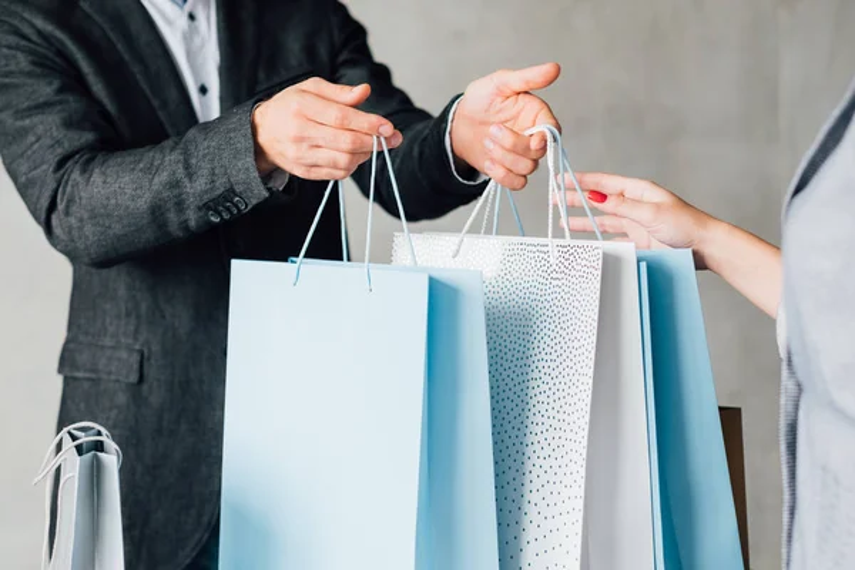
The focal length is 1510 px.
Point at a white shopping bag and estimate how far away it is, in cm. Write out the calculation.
Location: (535, 378)
Endpoints: (552, 143), (556, 566)
Size in the image = √((556 − 552)² + (566 − 143)²) = 423 px
Physical size ≈ 45.0 cm
Distance from the camera = focal length × physical size / size in the image = 1510 × 45.0 / 423 = 160.6 cm
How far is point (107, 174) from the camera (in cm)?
194.6
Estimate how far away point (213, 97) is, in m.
2.262
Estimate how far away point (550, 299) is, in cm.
160.7
